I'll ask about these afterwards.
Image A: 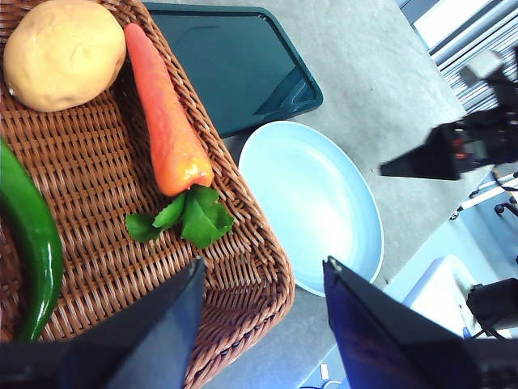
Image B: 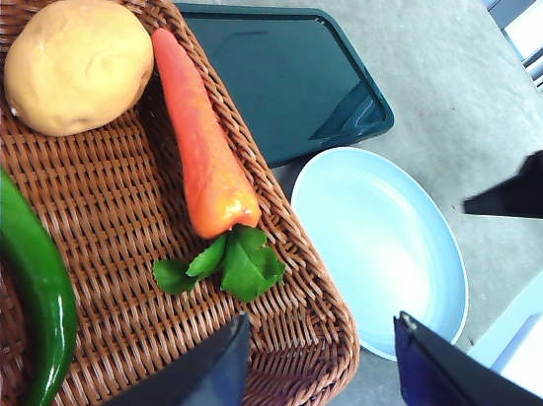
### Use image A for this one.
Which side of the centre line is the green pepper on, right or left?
left

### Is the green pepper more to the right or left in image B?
left

